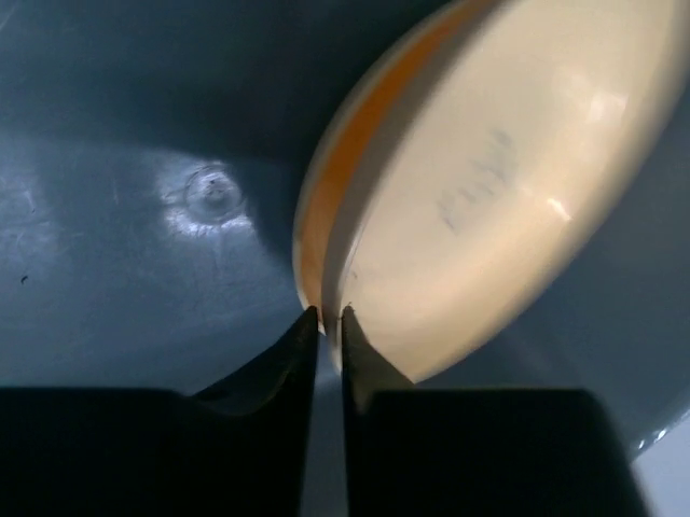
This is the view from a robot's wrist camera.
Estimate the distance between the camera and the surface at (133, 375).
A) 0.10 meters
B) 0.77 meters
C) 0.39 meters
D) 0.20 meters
D
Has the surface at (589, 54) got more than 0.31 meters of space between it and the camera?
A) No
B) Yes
A
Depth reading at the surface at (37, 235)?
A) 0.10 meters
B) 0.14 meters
B
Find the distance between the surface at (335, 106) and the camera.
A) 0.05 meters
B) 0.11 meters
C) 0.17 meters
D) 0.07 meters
C
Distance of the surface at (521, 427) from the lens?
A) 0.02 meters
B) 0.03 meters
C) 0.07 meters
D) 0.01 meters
B
